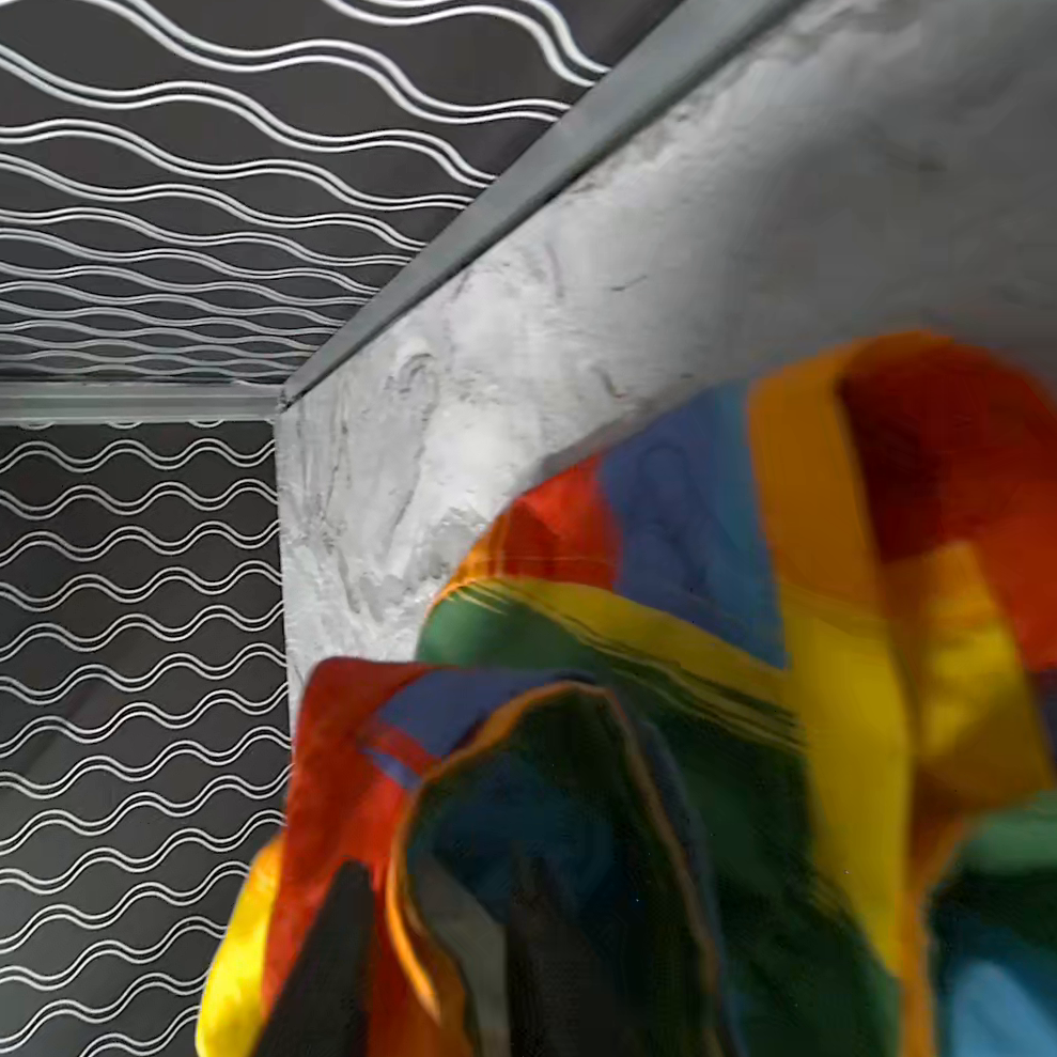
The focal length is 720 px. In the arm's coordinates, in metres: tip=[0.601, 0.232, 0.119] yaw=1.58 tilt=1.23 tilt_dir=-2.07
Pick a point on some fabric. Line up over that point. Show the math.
Fabric: at (792, 642)
Where the gripper would land: (431, 899)
Error right in the image ~ -0.008 m (measured parallel to the ground, though from here the point appears right of the landing spot)
Error up in the image ~ 0.024 m
Image right, in the arm's axes = (cos(yaw), sin(yaw)) = (cos(1.58), sin(1.58)) = (-0.009, 1.000)
Image up, in the arm's axes = (-sin(yaw), cos(yaw)) = (-1.000, -0.009)
Move = error right * image right + error up * image up = -0.008 * (-0.009, 1.000) + 0.024 * (-1.000, -0.009) = (-0.024, -0.008) m
Target = tip + move = (0.601, 0.232) + (-0.024, -0.008) = (0.577, 0.224) m
Distance to move = sqrt((-0.024)**2 + (-0.008)**2) = 0.025 m
Already lined up (within 0.02 m)? 0.025 >= 0.02, so no
